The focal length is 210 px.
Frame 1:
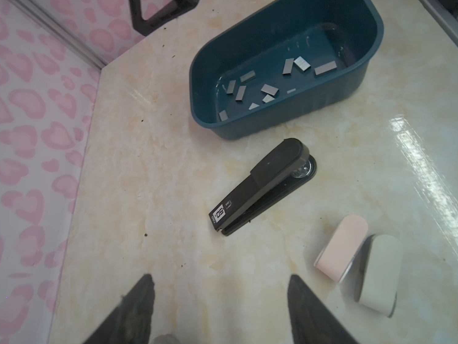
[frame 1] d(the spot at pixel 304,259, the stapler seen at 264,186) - 9.2 cm
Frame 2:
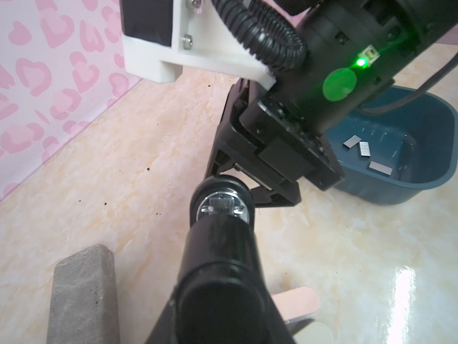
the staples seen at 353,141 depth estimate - 34.1 cm
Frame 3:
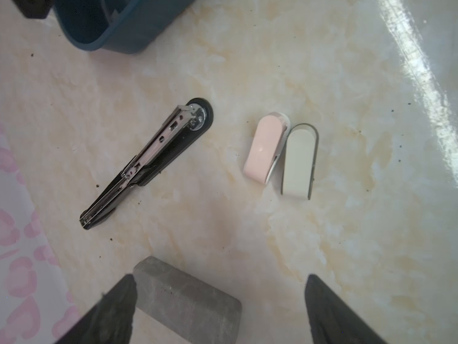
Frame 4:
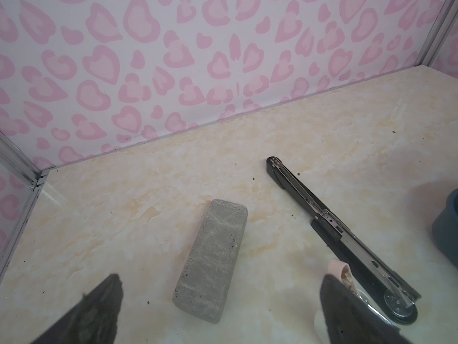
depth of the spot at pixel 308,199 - 35.7 cm
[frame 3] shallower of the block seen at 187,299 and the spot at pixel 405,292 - The spot at pixel 405,292
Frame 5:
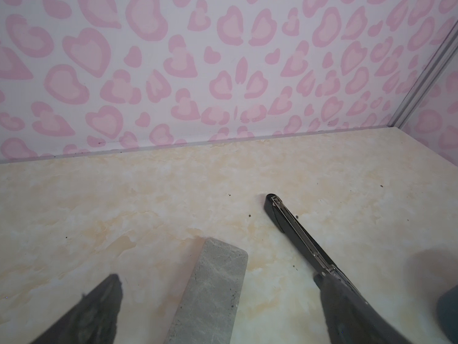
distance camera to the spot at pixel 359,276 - 33.2 cm
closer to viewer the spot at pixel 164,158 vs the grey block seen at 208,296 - The grey block seen at 208,296
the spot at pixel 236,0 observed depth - 38.5 cm
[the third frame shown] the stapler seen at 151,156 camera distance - 24.9 cm
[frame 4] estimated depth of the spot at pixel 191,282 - 28.0 cm
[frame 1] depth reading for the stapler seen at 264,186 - 23.9 cm
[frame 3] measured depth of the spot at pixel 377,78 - 17.6 cm
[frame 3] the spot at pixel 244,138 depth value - 22.9 cm
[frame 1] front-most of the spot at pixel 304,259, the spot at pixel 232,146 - The spot at pixel 304,259
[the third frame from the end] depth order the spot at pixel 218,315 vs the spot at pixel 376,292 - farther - The spot at pixel 218,315
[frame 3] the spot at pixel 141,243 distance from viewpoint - 32.5 cm
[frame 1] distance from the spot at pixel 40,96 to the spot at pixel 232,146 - 53.1 cm
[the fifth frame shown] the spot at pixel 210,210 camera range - 37.9 cm
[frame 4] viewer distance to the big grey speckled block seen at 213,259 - 29.8 cm
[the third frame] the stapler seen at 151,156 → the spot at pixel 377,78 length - 23.7 cm
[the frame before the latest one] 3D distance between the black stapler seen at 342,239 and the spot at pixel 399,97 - 45.9 cm
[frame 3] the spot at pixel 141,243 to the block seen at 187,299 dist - 11.6 cm
